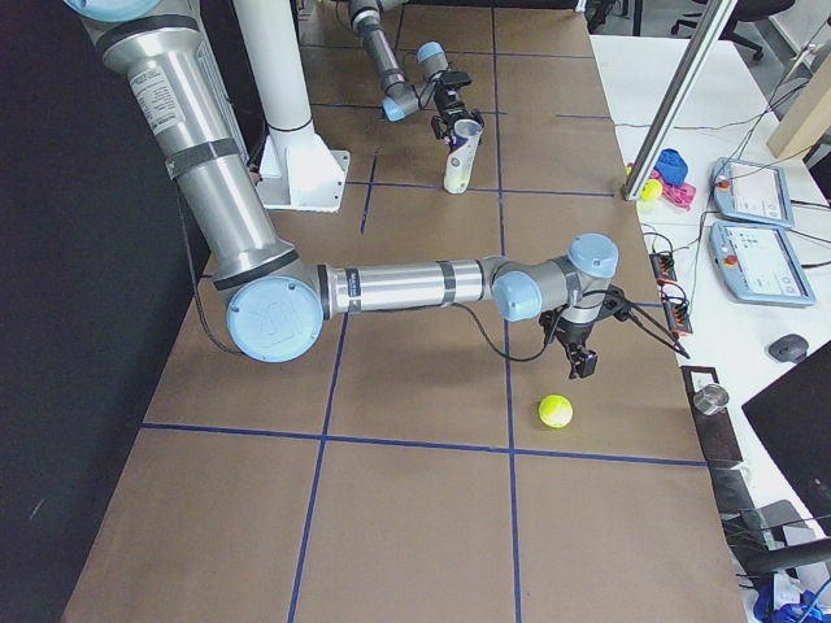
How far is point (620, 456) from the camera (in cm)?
100.3
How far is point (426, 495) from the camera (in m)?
0.958
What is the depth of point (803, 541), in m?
0.977
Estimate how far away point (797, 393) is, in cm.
86.3
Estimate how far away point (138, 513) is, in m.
0.939
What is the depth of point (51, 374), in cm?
87.9
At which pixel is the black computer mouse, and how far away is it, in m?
(787, 347), 1.240 m
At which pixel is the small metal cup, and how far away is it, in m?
(710, 399), 1.087 m
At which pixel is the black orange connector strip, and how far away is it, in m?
(677, 312), 1.287 m
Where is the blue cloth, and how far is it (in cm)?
(671, 166), 167.1 cm
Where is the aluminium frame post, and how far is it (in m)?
(706, 33), 1.037 m
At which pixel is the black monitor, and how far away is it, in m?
(791, 417), 0.885 m
